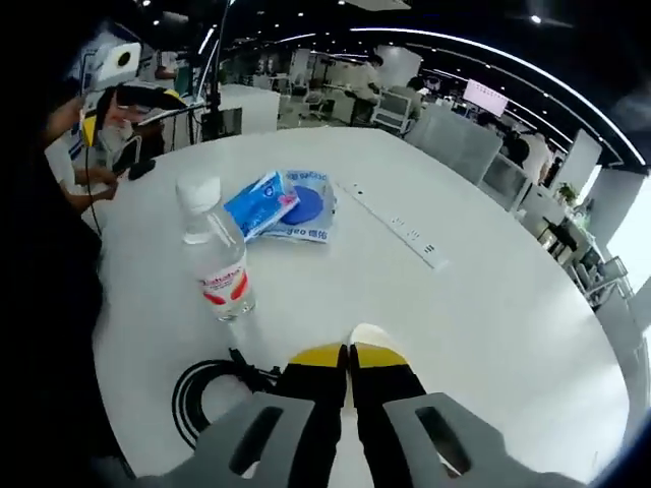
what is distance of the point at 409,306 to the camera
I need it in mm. 296 mm
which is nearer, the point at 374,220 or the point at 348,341 the point at 348,341
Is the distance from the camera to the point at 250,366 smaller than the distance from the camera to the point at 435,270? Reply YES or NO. YES
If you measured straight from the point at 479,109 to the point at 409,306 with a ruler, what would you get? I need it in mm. 3275 mm
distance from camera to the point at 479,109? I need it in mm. 2129 mm
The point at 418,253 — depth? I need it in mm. 381 mm
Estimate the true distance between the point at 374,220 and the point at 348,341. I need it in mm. 254 mm
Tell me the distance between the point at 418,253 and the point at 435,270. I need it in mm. 46 mm
